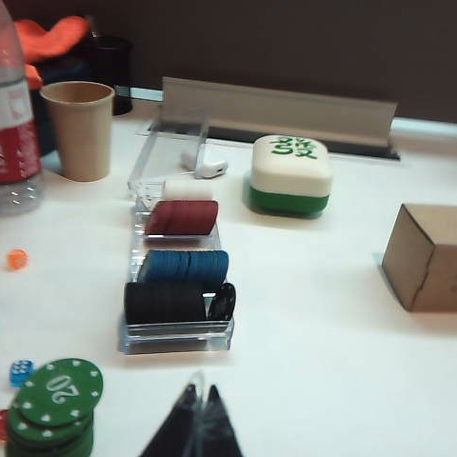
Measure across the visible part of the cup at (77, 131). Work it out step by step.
Physical span ≈ 10.9 cm
Edges: (77, 81), (77, 181)
Span in pixels = 181 − 81 = 100 px
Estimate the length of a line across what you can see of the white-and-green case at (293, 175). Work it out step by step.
Physical span ≈ 8.2 cm
Edges: (251, 171), (331, 180)
Span in pixels = √((331 − 251)² + (180 − 171)²) = 81 px
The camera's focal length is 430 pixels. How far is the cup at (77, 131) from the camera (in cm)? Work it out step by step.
Depth = focal length × physical span ÷ span in pixels = 430 × 10.9 ÷ 100 = 46.9 cm
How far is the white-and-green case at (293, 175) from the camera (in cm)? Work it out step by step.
Depth = focal length × physical span ÷ span in pixels = 430 × 8.2 ÷ 81 = 43.5 cm
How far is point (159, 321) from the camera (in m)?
0.281
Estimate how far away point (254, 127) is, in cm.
68.2
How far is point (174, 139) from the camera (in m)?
0.590
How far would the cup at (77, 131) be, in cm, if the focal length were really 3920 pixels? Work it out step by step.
Depth = focal length × physical span ÷ span in pixels = 3920 × 10.9 ÷ 100 = 427.3 cm
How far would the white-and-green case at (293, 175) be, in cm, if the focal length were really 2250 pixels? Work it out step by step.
Depth = focal length × physical span ÷ span in pixels = 2250 × 8.2 ÷ 81 = 227.8 cm
